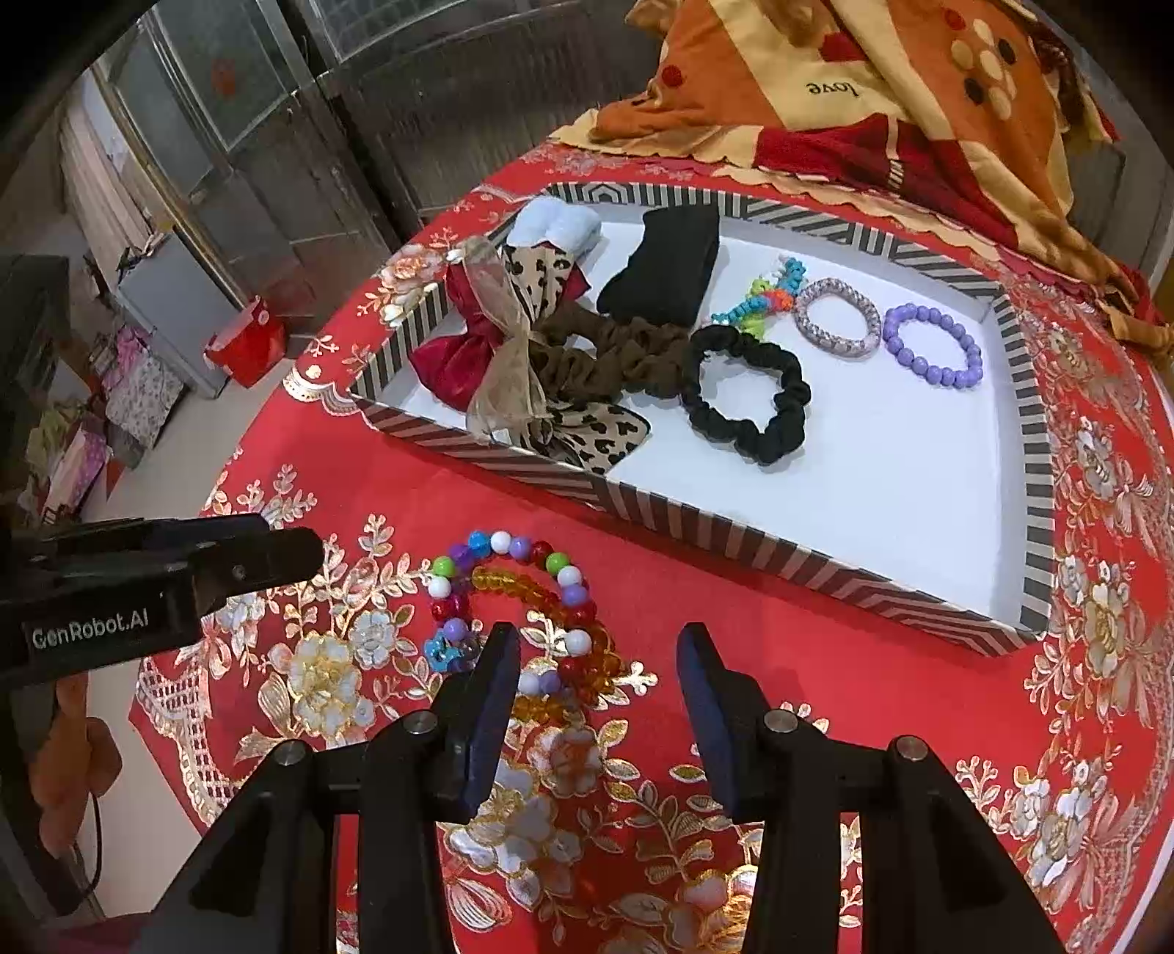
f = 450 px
Would a gripper nudging the striped tray seen at (817, 571) straight to the image's closest side edge push it right or left?
Answer:
right
Would a gripper nudging the striped tray seen at (817, 571) straight to the image's vertical midline push it left or right?
Answer:
left
